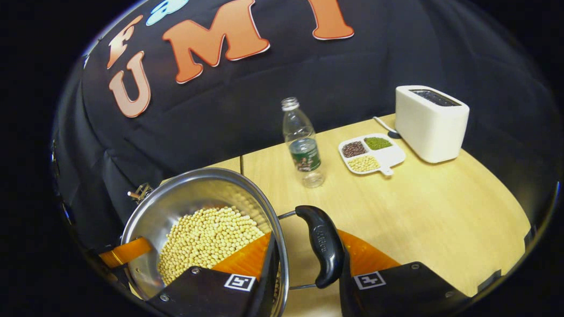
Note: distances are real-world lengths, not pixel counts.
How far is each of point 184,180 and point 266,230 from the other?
0.15 metres

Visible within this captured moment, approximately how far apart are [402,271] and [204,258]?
0.23 m

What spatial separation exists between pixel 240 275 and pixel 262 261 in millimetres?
25

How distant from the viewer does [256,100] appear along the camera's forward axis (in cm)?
55.7

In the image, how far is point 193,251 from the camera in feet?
0.62

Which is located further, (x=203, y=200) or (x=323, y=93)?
(x=323, y=93)

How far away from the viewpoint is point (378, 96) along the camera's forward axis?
21.95 inches

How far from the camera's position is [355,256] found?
0.09m

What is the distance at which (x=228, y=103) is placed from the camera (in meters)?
0.55

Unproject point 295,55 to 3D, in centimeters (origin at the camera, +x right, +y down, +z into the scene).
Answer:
(3.5, -38.4, 46.8)

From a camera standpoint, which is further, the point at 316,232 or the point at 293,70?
the point at 293,70

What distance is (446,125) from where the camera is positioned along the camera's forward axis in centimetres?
21.6

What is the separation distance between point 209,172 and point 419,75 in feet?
2.52

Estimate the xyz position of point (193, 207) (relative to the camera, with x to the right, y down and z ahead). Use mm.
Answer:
(-152, 93, 250)

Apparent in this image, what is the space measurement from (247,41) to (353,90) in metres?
0.42

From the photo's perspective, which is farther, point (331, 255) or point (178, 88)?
point (178, 88)

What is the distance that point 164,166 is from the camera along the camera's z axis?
0.62 metres

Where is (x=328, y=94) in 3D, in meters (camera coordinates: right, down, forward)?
(0.159, -0.260, 0.552)

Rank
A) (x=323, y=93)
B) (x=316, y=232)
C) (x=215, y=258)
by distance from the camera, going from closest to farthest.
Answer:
(x=316, y=232) → (x=215, y=258) → (x=323, y=93)

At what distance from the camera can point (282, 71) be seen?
0.50 meters

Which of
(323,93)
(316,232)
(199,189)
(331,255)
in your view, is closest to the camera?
(331,255)

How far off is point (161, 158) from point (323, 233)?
0.74 meters

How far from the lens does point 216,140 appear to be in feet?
2.03
